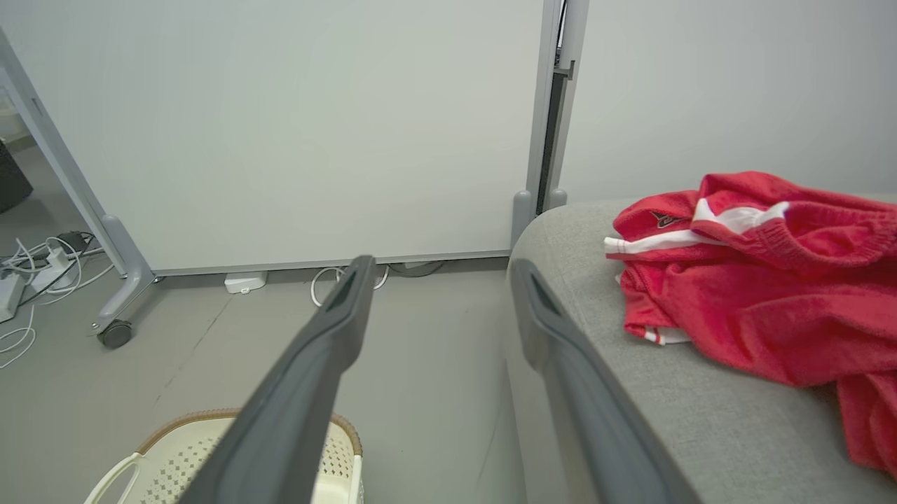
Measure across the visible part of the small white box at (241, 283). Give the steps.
True size ≈ 10.2 cm
Edges: (224, 284), (265, 282)
Size in pixels = √((265 - 224)² + (284 - 282)²) = 41 px
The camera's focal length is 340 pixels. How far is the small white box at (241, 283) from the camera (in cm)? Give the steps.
Distance = focal length · true size / size in pixels = 340 · 10.2 / 41 = 84.6 cm
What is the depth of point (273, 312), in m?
0.83
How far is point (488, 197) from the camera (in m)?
0.77
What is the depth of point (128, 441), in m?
0.58
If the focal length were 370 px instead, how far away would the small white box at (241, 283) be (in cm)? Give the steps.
Distance = focal length · true size / size in pixels = 370 · 10.2 / 41 = 92.0 cm
